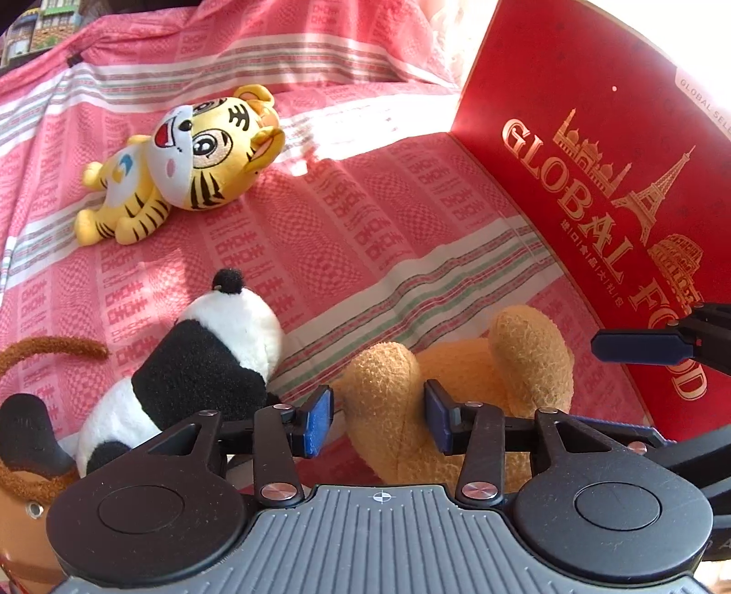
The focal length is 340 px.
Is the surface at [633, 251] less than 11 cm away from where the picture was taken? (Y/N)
N.
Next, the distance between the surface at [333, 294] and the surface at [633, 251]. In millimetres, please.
They're about 257 mm apart.
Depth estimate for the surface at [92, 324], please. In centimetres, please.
20.6 cm, roughly.
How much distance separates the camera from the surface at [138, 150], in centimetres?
About 21.8 cm from the camera.
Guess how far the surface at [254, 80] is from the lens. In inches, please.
About 15.2 in from the camera.
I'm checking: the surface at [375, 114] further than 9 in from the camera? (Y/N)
Y.
